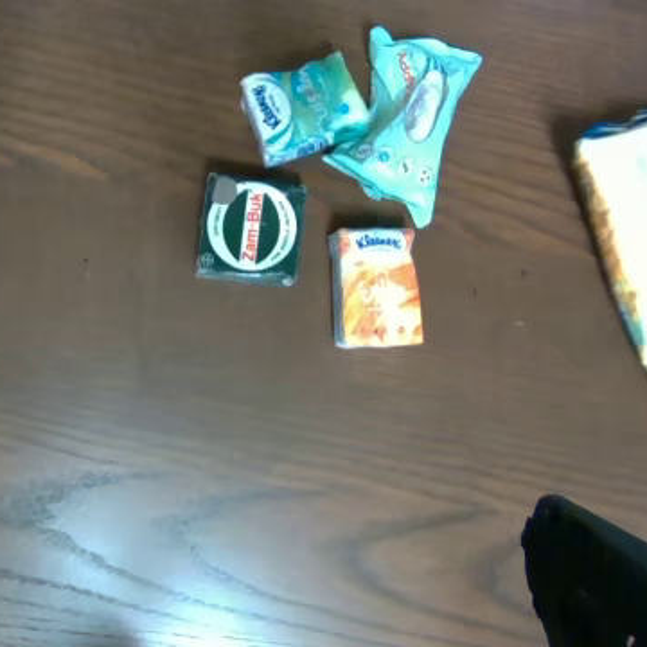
**Check: the orange pack lies to the left of the end effector?**
nope

**Is the pointing axis of your fingers within 0.01 m of the green box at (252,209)?**
nope

**would 0.4 m of forward travel leave the gripper short of the orange pack**
nope

